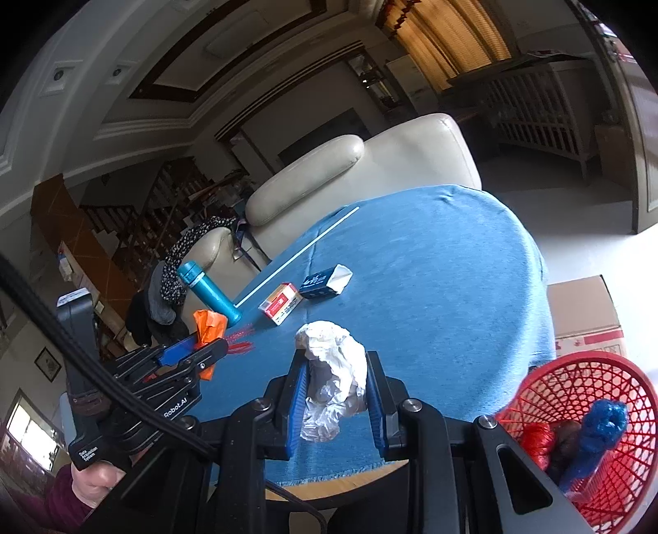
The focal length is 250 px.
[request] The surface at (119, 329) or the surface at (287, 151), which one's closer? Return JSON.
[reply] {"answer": "surface at (119, 329)"}
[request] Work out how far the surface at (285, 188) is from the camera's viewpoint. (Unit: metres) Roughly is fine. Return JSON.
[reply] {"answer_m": 0.9}
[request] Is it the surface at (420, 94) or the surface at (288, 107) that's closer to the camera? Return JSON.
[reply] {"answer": "surface at (420, 94)"}
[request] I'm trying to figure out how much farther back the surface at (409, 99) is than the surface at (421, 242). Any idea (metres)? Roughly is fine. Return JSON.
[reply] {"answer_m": 2.9}
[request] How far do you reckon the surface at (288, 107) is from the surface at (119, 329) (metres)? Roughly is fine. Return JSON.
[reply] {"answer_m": 4.5}
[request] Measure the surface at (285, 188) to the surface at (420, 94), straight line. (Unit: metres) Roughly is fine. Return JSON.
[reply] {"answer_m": 4.2}
